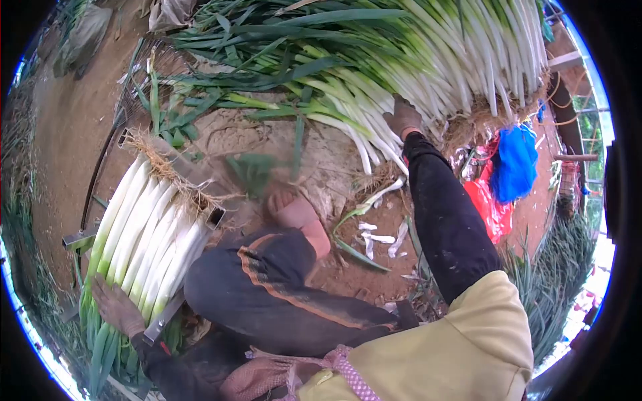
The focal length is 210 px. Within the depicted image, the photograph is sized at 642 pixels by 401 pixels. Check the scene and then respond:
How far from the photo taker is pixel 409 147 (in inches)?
15.26

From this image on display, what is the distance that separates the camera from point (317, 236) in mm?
606

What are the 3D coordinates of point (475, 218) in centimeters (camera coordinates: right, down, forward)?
(23.9, 3.7, 21.7)

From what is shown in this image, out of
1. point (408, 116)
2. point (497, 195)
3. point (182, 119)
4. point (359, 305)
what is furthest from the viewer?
point (497, 195)

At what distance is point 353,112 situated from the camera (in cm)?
57.0

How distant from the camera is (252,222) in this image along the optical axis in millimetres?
629

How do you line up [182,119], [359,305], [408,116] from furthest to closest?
[182,119]
[408,116]
[359,305]

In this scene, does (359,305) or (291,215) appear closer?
(359,305)

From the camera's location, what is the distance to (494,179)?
0.650m

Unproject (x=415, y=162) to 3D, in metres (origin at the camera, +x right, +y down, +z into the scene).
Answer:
(0.214, -0.060, 0.364)

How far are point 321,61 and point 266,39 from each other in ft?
0.560

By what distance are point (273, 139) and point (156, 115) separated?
0.442 m

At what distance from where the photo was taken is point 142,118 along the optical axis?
23.73 inches

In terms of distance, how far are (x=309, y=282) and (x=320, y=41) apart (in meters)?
0.772

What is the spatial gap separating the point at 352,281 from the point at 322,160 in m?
0.447

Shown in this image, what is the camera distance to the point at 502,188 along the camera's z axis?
2.126ft

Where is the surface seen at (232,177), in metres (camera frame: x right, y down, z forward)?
(-0.242, -0.050, 0.633)

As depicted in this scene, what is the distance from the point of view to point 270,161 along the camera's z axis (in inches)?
25.43

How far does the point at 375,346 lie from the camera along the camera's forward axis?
0.215 metres

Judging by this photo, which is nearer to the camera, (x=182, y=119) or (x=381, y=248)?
(x=182, y=119)

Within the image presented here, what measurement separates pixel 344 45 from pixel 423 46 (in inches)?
8.96

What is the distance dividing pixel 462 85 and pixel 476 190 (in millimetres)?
394

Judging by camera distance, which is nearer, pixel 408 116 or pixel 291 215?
pixel 408 116
